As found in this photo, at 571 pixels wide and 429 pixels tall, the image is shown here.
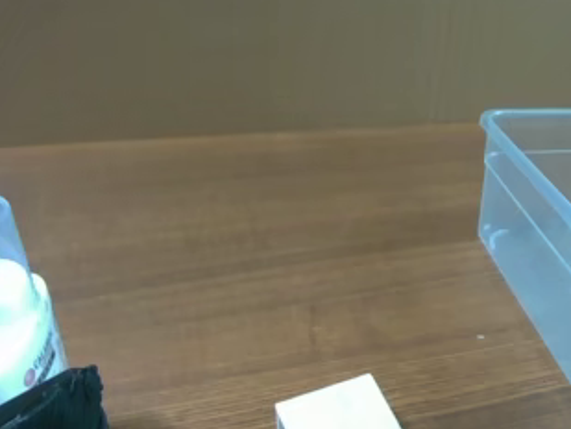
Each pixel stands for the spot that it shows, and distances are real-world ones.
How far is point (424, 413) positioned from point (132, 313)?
187 millimetres

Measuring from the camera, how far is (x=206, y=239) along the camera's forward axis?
460mm

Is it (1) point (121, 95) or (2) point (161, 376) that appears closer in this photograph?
(2) point (161, 376)

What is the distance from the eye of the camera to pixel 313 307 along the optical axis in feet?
1.281

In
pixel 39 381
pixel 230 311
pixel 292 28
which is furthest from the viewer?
pixel 292 28

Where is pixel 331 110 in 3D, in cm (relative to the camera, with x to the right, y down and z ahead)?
(4.9, -10.8, 61.7)

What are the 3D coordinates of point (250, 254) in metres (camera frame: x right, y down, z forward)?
(-0.023, 0.028, 0.443)

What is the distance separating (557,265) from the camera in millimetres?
329

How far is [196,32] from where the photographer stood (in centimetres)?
55.7

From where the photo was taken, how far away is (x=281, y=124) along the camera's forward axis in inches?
24.35

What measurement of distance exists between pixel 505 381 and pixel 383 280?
0.371ft

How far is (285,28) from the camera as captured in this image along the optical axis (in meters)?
0.565

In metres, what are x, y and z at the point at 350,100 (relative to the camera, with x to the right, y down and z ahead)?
(0.067, -0.117, 0.613)

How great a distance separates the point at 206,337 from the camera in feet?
1.218

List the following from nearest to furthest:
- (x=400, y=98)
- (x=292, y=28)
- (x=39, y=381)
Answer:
(x=39, y=381) → (x=292, y=28) → (x=400, y=98)

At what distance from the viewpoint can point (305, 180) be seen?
1.767ft

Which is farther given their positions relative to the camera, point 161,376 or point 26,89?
point 26,89

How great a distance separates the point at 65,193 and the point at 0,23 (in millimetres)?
152

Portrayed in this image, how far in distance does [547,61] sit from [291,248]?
1.256 feet

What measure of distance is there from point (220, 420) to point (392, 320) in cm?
12.1

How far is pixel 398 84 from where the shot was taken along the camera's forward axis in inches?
24.05

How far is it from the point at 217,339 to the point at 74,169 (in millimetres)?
259

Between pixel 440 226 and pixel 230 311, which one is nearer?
pixel 230 311
